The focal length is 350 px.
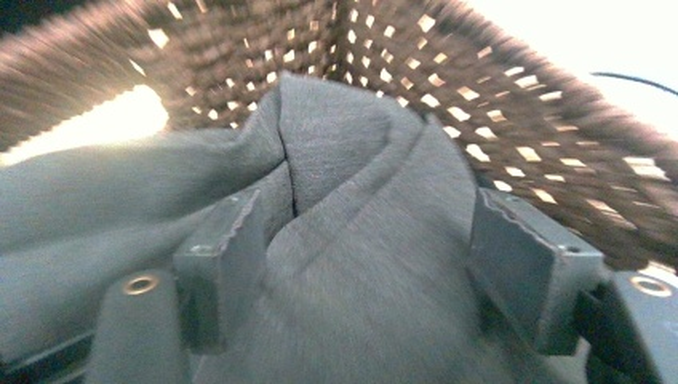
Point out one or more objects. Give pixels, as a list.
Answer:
- dark cloth (344, 264)

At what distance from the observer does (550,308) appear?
2.94 inches

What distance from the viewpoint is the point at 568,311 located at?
7.5cm

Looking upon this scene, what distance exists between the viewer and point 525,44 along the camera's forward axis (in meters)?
0.101
